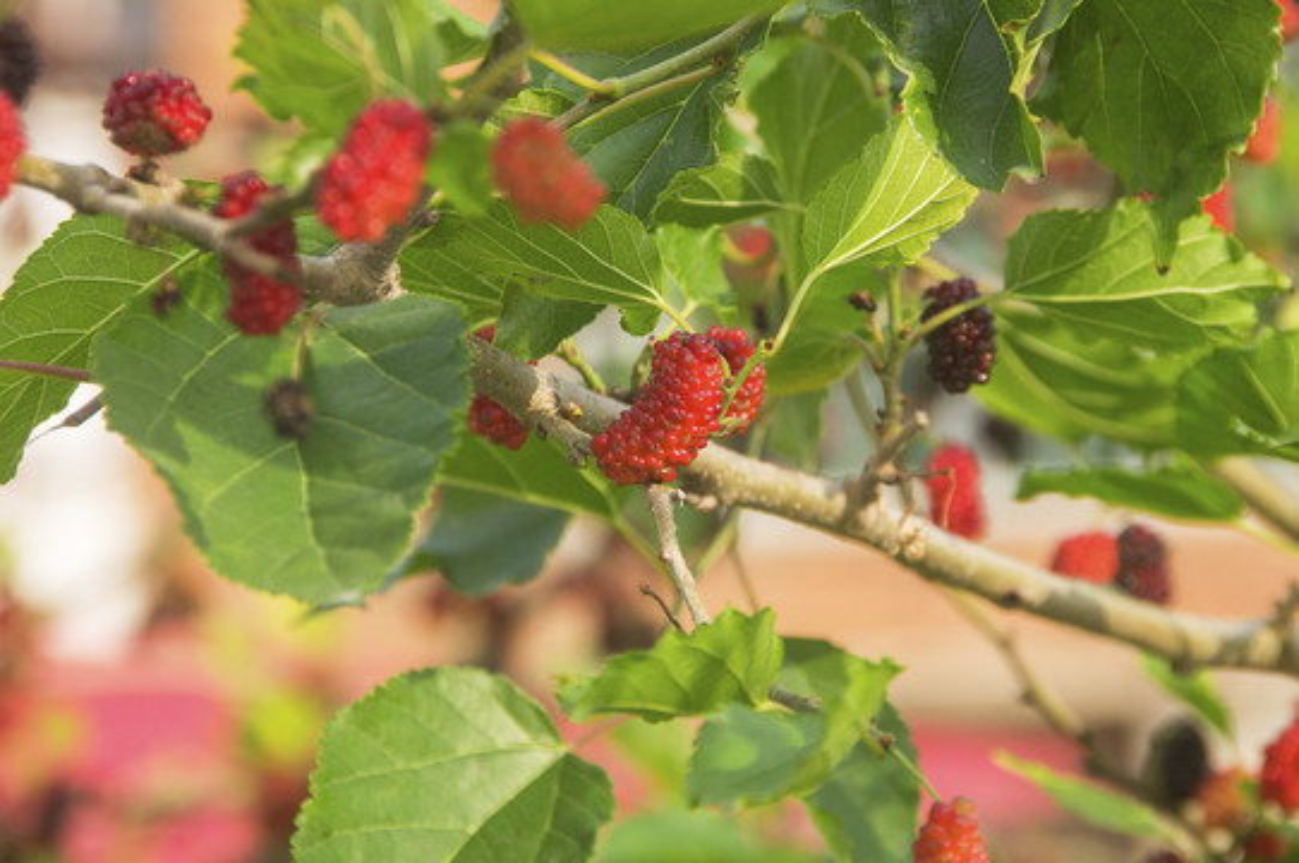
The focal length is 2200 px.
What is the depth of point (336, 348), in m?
0.371
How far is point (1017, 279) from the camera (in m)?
0.497
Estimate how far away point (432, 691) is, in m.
0.474
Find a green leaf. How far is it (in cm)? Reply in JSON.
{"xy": [279, 478], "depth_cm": 35.7}
